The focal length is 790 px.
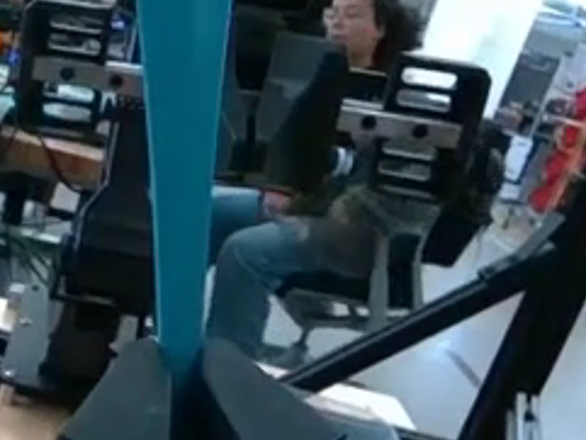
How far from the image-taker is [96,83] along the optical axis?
32.3cm

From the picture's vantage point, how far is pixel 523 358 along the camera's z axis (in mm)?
712

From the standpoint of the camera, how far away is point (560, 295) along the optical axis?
70.0 cm

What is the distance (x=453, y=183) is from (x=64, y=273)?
0.371 metres

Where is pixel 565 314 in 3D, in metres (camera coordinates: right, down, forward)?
(0.213, 0.078, 0.704)

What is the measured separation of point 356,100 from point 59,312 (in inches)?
16.28

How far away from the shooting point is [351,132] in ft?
1.120

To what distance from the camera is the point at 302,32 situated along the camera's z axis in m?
0.346

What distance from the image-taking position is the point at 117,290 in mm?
622

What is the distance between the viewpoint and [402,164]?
1.138 feet

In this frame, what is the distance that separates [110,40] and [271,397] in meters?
0.269

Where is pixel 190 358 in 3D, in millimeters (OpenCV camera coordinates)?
(-13, 17, 97)

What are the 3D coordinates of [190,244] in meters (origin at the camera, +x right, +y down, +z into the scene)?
(-0.013, 0.003, 0.097)

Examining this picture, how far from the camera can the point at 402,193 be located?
1.151 feet

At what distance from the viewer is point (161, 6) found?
0.291 ft
